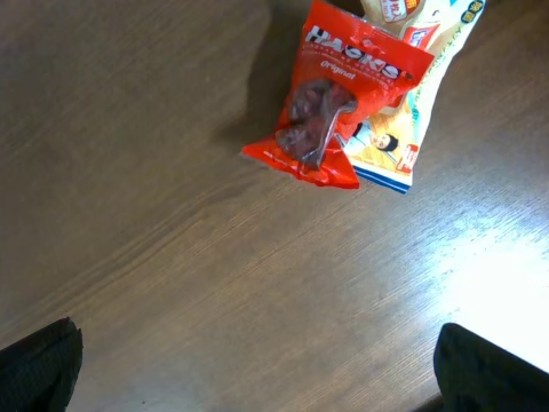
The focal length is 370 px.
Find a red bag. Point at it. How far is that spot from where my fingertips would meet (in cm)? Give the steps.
Where the fingertips would meet: pixel (255, 341), depth: about 9.5 cm
Red bag: pixel (359, 66), depth: about 30.7 cm
Ahead = object depth - fingertip depth = 30.7 - 9.5 = 21.2 cm
Right of the fingertips: about 8.6 cm
Down from the fingertips: about -14.9 cm
Straight-line distance = sqrt(ahead^2 + right^2 + down^2) = sqrt(21.2^2 + 8.6^2 + (-14.9)^2) = 27.3 cm
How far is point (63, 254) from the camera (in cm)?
41.3
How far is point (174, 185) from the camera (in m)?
0.399
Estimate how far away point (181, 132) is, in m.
0.393
